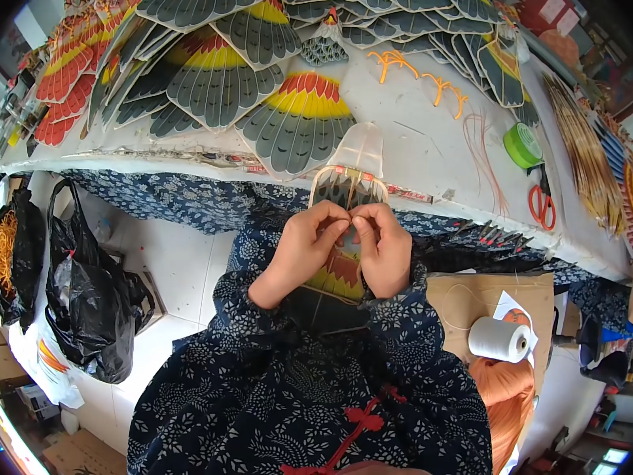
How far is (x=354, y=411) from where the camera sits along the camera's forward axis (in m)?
0.247

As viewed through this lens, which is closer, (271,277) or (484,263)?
(271,277)

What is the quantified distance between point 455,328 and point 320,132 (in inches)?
22.89

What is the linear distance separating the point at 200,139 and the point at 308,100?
0.629ft

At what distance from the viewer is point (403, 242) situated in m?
0.264

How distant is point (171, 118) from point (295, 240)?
0.332 metres

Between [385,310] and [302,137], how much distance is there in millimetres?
273

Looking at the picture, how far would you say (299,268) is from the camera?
279 mm

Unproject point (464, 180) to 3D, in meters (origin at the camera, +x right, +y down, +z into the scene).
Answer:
(0.268, -0.105, 0.378)

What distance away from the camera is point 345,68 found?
1.348 feet

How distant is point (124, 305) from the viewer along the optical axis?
25.31 inches

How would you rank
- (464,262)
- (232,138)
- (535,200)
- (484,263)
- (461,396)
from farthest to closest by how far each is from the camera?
(464,262) > (484,263) > (535,200) > (232,138) > (461,396)

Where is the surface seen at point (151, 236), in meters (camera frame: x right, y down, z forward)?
(-0.925, -0.010, 1.150)

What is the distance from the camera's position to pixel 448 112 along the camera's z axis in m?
0.417

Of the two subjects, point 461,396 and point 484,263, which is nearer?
point 461,396

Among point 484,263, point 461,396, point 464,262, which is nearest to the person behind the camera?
point 461,396

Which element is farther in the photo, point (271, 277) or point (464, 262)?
point (464, 262)

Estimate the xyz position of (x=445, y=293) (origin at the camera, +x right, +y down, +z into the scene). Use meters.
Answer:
(0.336, 0.144, 0.562)

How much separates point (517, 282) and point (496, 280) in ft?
0.423

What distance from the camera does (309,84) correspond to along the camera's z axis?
0.359 meters

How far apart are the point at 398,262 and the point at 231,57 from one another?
0.424 metres

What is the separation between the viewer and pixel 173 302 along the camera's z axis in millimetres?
1080

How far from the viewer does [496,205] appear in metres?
0.377
